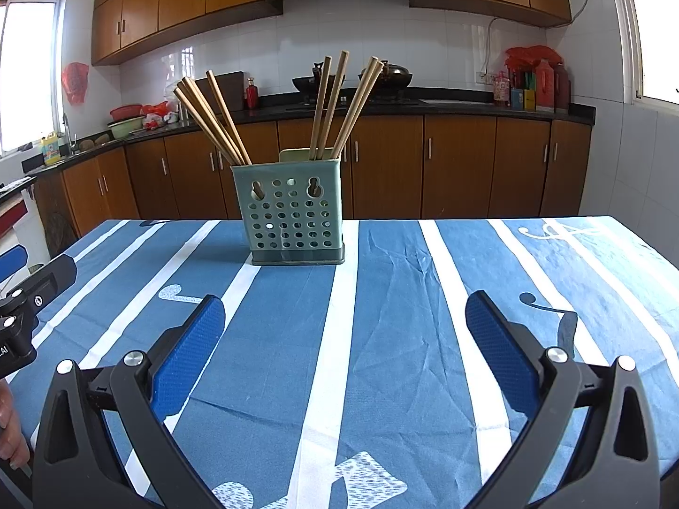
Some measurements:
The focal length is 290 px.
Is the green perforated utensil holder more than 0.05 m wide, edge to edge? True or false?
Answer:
true
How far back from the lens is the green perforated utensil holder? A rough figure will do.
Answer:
about 0.34 m
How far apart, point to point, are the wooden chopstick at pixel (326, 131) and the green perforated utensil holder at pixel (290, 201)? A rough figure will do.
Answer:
about 0.10 m
